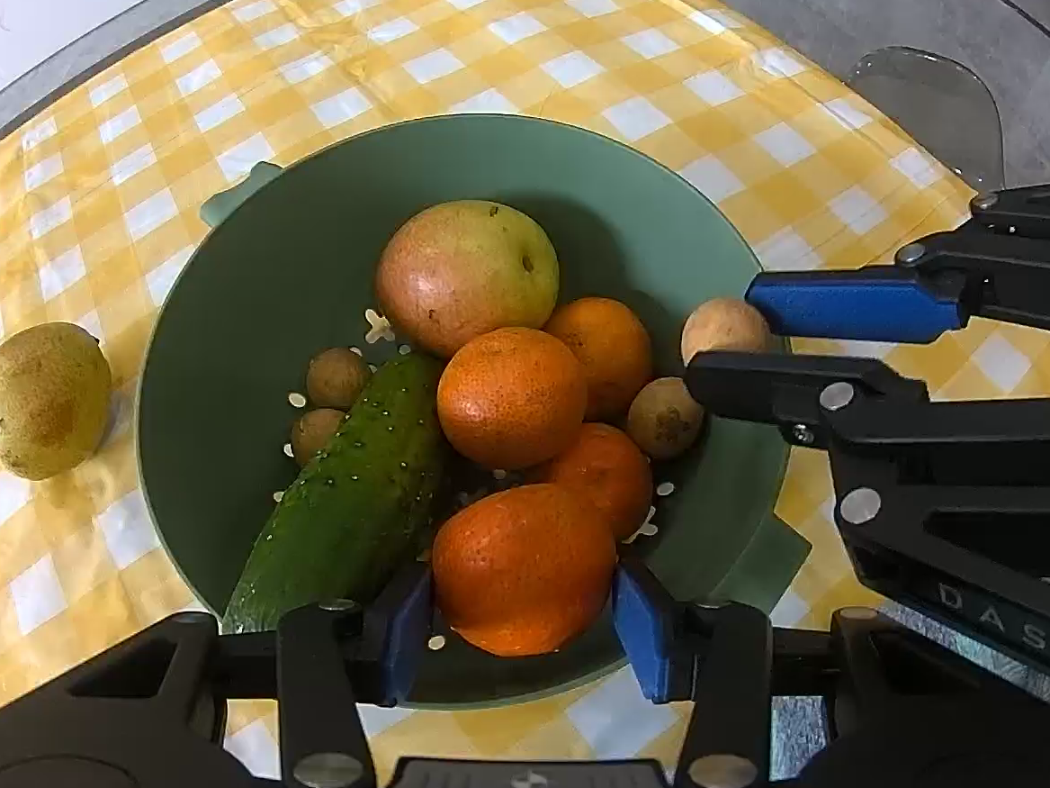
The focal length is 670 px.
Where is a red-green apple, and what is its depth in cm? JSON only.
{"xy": [467, 275], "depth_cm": 21.3}
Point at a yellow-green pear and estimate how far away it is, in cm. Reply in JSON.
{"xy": [44, 398], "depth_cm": 21.1}
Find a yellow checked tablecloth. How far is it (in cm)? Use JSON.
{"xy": [489, 22], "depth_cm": 37.4}
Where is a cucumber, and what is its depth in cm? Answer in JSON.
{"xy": [354, 491], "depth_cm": 16.4}
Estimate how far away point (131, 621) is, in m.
0.224
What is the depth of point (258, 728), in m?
0.209
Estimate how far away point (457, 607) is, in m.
0.139
